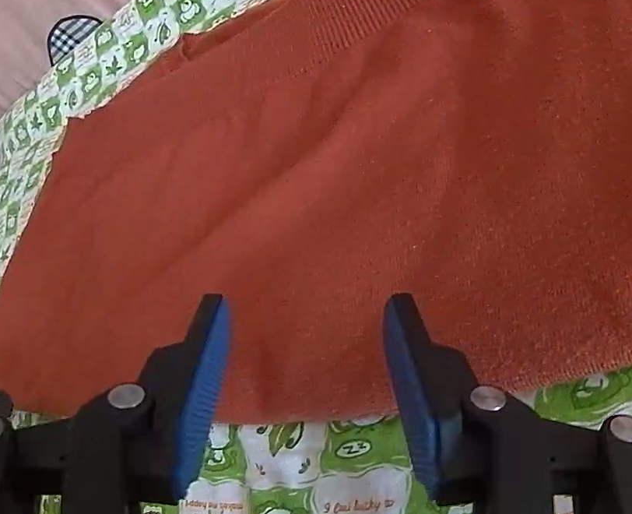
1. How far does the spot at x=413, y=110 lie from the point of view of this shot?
It's roughly 20.2 cm from the lens.
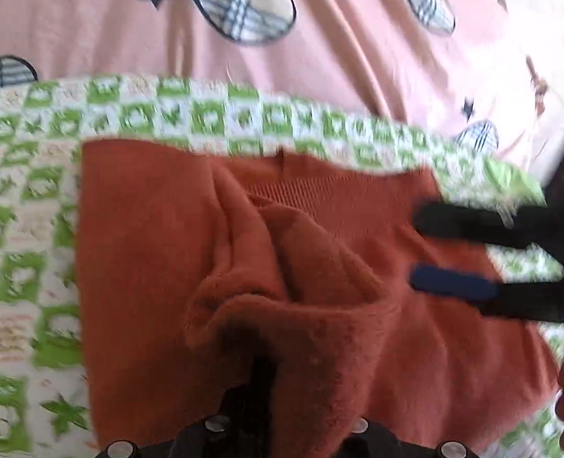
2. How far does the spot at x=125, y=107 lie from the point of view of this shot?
It's roughly 30.1 cm from the lens.
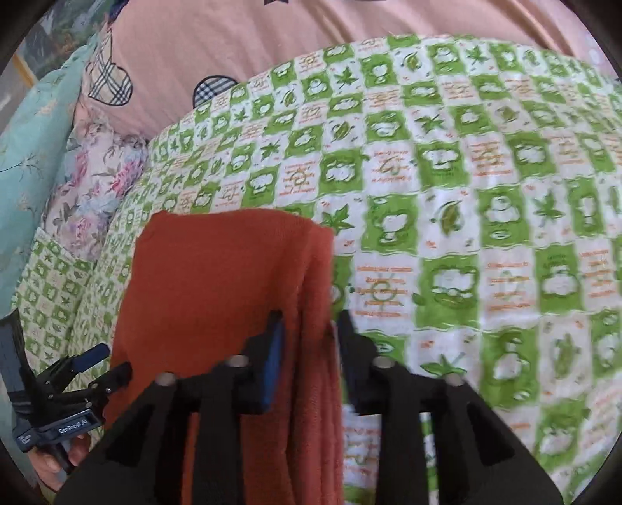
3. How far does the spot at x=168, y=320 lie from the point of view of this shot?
It's roughly 14.4 cm from the lens.
